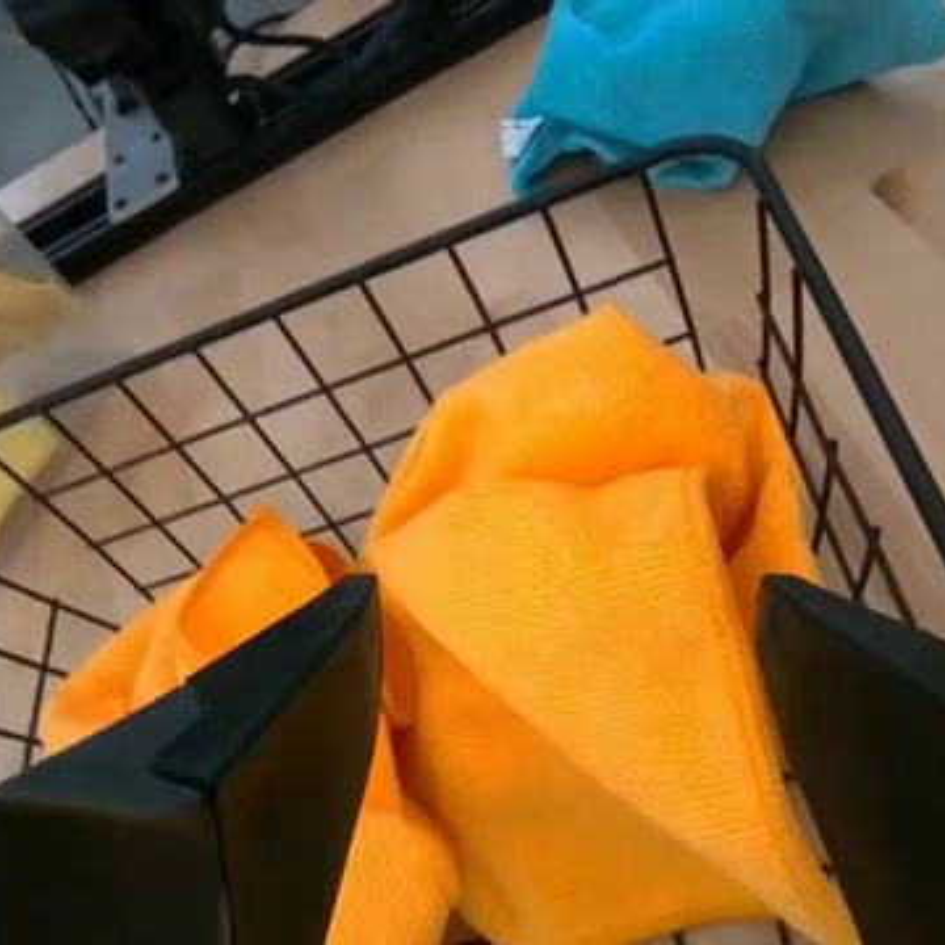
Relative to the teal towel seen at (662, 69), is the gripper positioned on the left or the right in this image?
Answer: left
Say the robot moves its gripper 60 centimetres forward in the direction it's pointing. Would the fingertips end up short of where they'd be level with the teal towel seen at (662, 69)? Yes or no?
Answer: no
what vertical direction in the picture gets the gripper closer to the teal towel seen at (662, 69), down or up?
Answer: up
